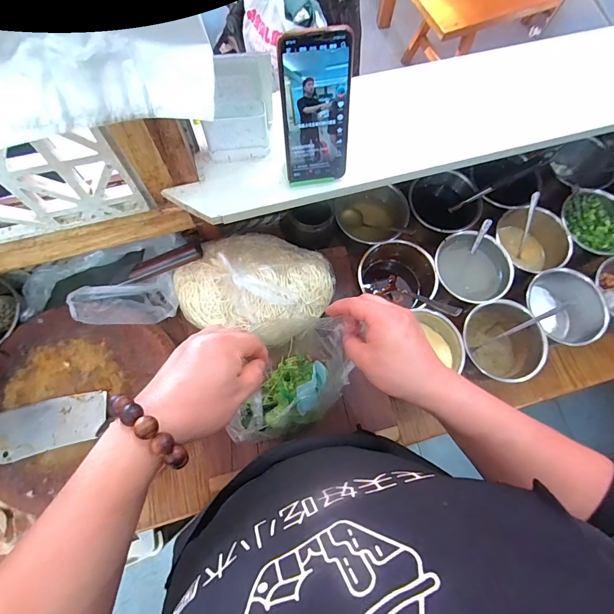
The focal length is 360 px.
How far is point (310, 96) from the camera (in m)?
0.414
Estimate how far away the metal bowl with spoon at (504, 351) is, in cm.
63.1
